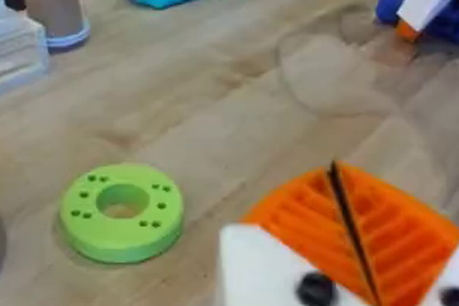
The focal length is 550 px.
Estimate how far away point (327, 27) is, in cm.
68.7
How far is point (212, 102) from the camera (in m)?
0.539
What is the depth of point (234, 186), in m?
0.440
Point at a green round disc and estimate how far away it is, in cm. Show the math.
Position in the image: (123, 201)
Edge pixels: (60, 213), (182, 213)
Size in the image = 182 - 60 = 122 px
Physical size ≈ 8.5 cm
Depth = focal length × physical size / size in the image = 550 × 8.5 / 122 = 38.3 cm
